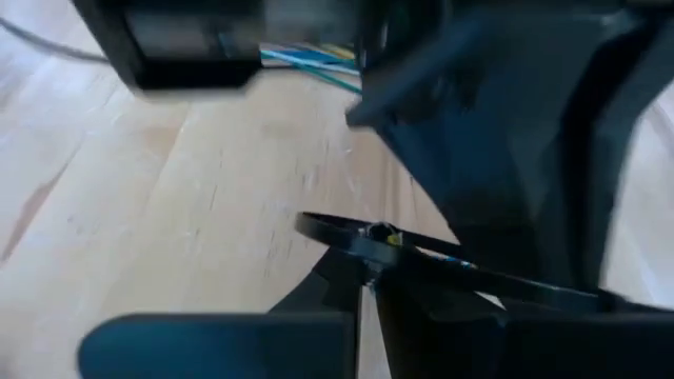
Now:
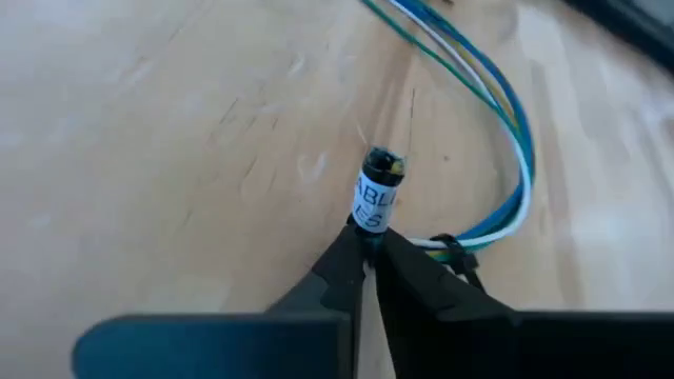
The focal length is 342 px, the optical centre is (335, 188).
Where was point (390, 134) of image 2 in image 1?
[398, 213]
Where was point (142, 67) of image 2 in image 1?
[203, 236]
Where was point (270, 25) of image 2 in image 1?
[278, 151]
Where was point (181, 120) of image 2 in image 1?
[242, 268]
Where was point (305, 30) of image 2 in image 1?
[306, 141]
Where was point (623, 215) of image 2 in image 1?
[633, 195]
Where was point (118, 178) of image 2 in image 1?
hidden
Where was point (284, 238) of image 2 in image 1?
hidden
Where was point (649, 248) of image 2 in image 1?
[666, 221]
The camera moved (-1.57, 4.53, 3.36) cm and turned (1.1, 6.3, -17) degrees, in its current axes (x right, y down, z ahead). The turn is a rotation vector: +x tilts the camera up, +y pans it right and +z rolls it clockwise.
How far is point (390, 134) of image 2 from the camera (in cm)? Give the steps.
Same point in image 1: (398, 213)
Lens distortion: small
Corrected for the turn = (398, 213) rotated by (-1.1, -6.3, 17) degrees = (350, 231)
Parallax in y = 231 - 134 = 97 px
Pixels from centre = 231 - 188 = 43 px
Depth = (focal length · move down - pixels from centre · move ahead) / parallax = (342 · 4.53 - 43 · 3.36) / 97 = (1549.26 - 144.48) / 97 = 1404.78 / 97 = 14.5 cm
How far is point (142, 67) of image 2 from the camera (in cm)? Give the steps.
Same point in image 1: (203, 236)
Lens distortion: small
Corrected for the turn = (203, 236) rotated by (-1.1, -6.3, 17) degrees = (148, 197)
Parallax in y = 197 - 67 = 130 px
Pixels from centre = 197 - 188 = 9 px
Depth = (focal length · move down - pixels from centre · move ahead) / parallax = (342 · 4.53 - 9 · 3.36) / 130 = (1549.26 - 30.24) / 130 = 1519.02 / 130 = 11.7 cm
